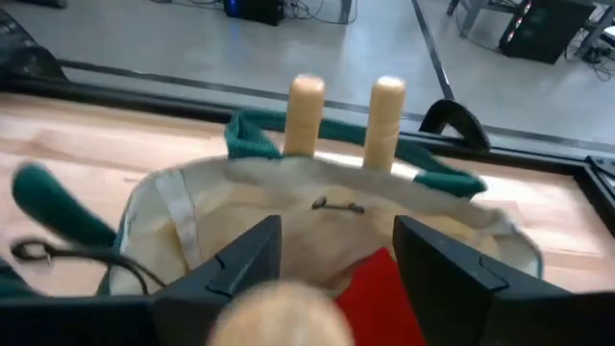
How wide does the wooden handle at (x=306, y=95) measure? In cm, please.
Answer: 1.6 cm
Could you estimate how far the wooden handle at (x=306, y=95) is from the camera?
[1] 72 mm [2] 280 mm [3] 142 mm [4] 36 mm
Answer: 3
